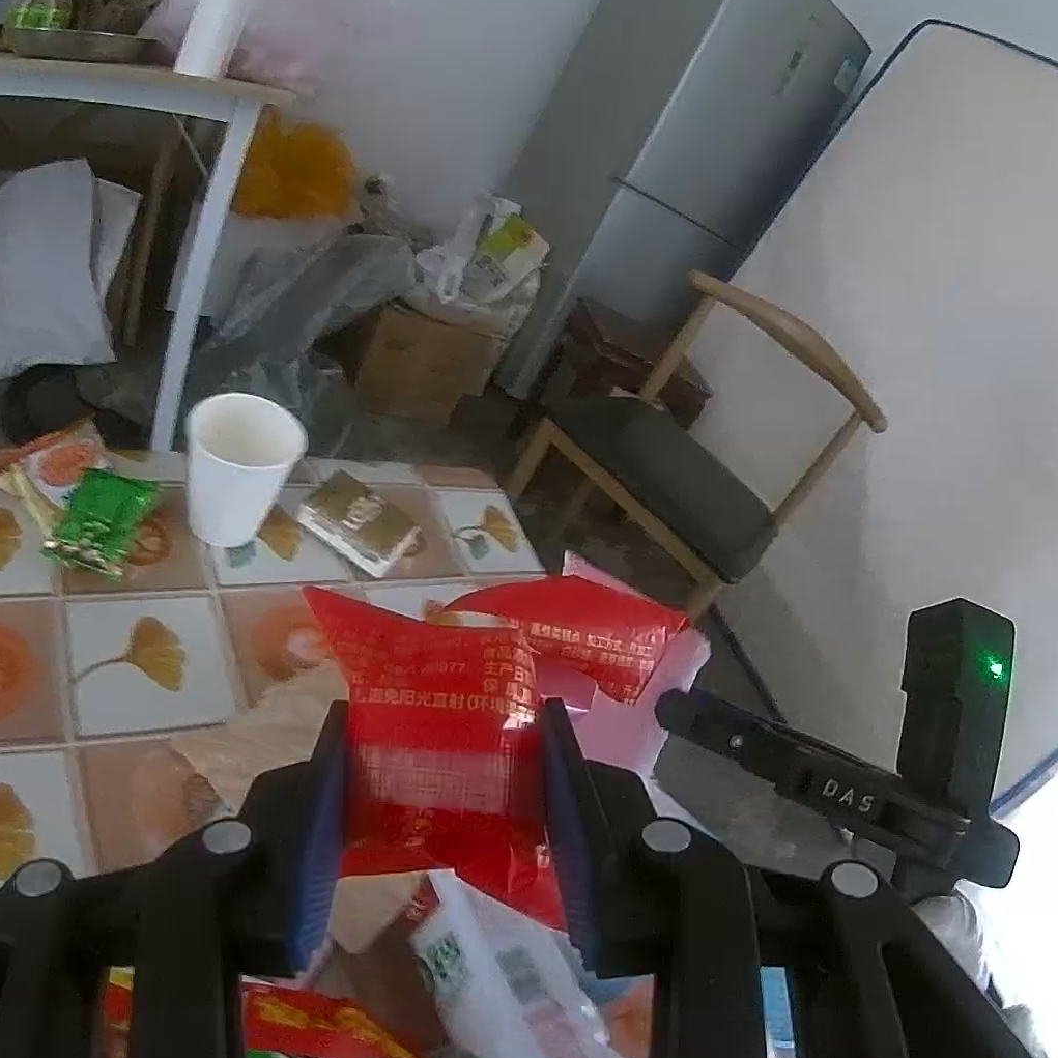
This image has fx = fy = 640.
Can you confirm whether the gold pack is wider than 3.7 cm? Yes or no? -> yes
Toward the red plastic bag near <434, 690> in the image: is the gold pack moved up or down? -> down
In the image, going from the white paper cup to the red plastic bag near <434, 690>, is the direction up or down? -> down
